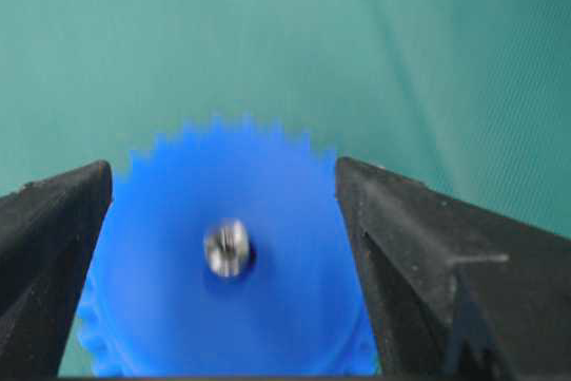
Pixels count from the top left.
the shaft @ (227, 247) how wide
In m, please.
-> 0.011 meters
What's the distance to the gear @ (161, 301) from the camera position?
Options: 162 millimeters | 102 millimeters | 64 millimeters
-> 162 millimeters
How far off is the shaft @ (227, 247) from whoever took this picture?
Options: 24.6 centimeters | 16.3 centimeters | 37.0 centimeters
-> 16.3 centimeters
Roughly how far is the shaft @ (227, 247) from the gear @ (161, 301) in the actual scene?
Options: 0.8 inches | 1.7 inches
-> 0.8 inches
